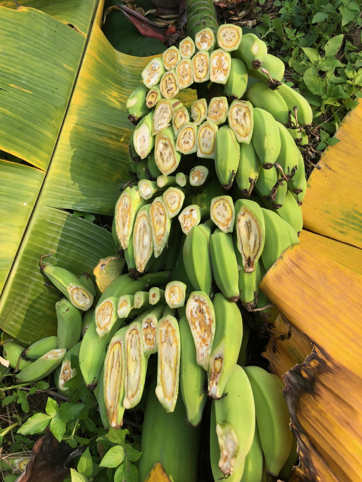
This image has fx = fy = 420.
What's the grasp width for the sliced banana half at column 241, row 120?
0.033 metres
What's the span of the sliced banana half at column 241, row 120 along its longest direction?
0.057 metres
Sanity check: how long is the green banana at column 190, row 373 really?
0.137 metres
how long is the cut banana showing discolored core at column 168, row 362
0.112 metres
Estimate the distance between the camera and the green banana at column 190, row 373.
0.484 metres
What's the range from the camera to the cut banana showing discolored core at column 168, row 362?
0.493 metres
